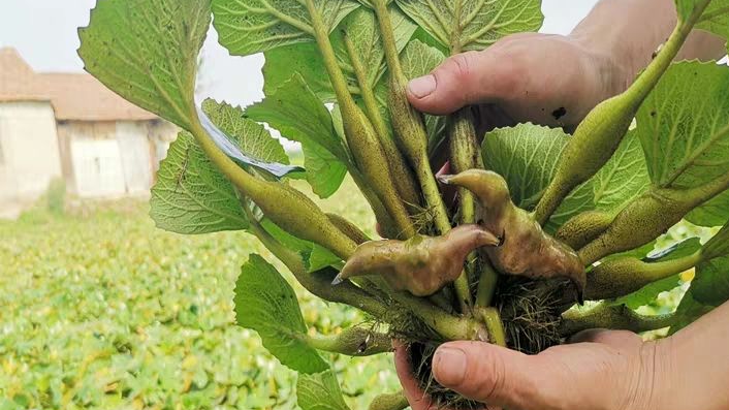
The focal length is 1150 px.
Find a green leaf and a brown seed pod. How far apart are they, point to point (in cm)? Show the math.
Green leaf: at (153, 34), depth ≈ 51.0 cm
Brown seed pod: at (418, 260), depth ≈ 49.1 cm
Offset in the image plane ≈ 15.4 cm
Depth offset = 51.0 - 49.1 = 1.9 cm
Distance = √(offset in the image plane² + depth offset²) = √(15.4² + 1.9²) = 15.5 cm
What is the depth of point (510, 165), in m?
0.549
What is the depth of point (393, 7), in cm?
57.6
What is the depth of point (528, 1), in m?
0.611
